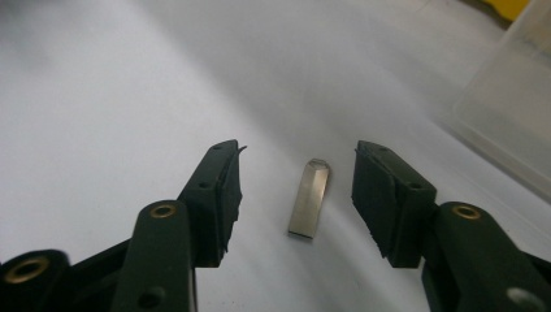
estimated depth of the spot at (x=519, y=102): 14.5 centimetres
viewer distance to the spot at (x=537, y=255): 11.7 centimetres
depth reading for the spot at (x=324, y=284): 12.2 centimetres
